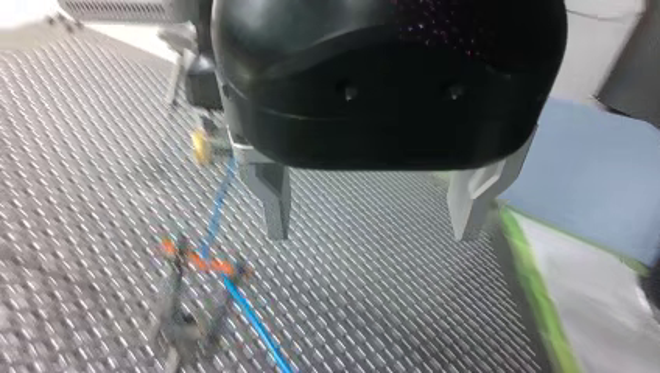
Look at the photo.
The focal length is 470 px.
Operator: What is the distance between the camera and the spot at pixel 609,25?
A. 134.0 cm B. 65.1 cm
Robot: A
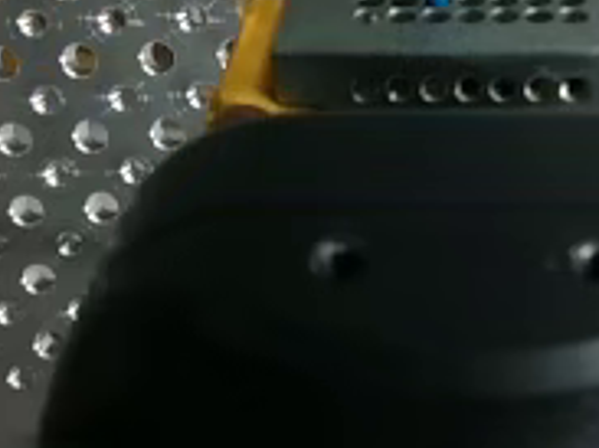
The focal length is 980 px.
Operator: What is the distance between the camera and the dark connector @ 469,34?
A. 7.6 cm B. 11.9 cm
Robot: B
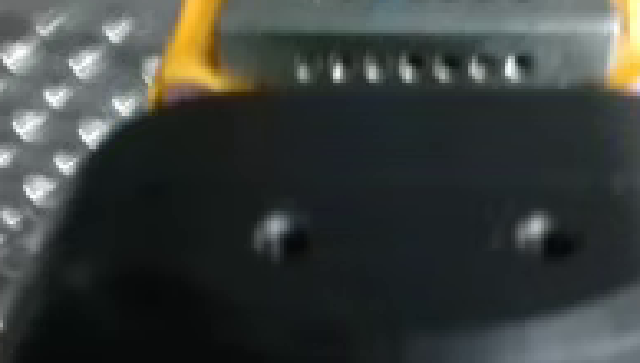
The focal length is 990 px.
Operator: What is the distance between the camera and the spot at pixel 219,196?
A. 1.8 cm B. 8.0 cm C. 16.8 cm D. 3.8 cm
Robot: B
